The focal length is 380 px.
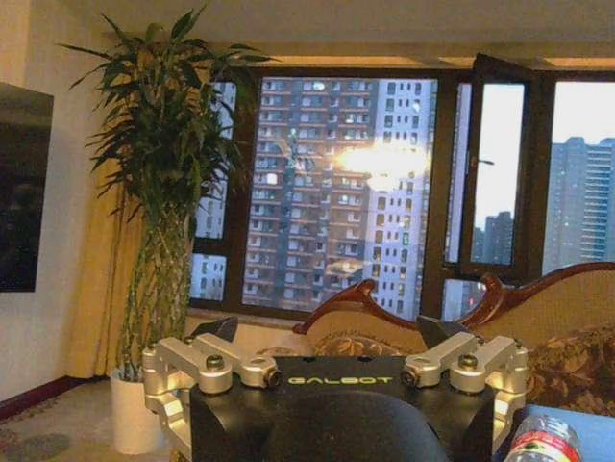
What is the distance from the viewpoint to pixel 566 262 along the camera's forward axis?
2180 millimetres

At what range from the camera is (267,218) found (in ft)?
7.938

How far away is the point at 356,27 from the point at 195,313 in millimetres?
1852

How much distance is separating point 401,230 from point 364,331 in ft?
2.997

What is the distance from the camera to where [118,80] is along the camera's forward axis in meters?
1.955

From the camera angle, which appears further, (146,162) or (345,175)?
(345,175)

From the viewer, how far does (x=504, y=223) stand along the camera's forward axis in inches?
87.81

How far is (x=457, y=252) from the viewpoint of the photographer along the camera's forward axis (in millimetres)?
2268

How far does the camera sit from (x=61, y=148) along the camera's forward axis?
1834 millimetres

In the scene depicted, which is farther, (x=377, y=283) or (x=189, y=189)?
(x=377, y=283)

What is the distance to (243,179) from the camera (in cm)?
240.8

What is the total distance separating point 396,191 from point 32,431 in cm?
217.1

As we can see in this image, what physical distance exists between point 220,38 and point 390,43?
93.7 centimetres

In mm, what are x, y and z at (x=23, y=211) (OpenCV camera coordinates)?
(-1117, -94, 1480)

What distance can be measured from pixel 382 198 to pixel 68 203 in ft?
5.649

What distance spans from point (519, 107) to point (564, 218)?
699 millimetres

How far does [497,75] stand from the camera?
2172 millimetres

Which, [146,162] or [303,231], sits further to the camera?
[303,231]

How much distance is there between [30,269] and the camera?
4.972 feet

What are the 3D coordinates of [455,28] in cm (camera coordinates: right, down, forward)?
(70.1, -99.6, 182.7)

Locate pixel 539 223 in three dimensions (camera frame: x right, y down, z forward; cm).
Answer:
(133.9, -6.8, 220.7)
